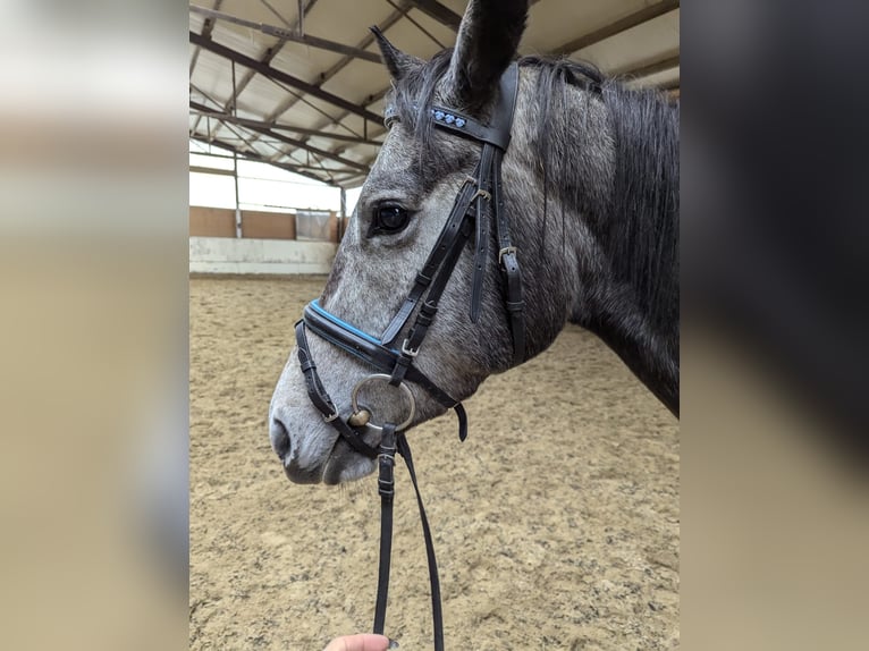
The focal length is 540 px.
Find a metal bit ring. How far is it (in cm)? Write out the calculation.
Pixel: (384, 380)
Edges: (353, 387), (413, 415)
Size in pixels = √((413 − 353)² + (415 − 387)²) = 66 px
Real size ≈ 7.5 cm
Depth = focal length × real size / size in pixels = 540 × 7.5 / 66 = 61.4 cm
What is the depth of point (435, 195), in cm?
60.3
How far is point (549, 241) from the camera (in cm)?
61.5
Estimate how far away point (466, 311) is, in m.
0.606
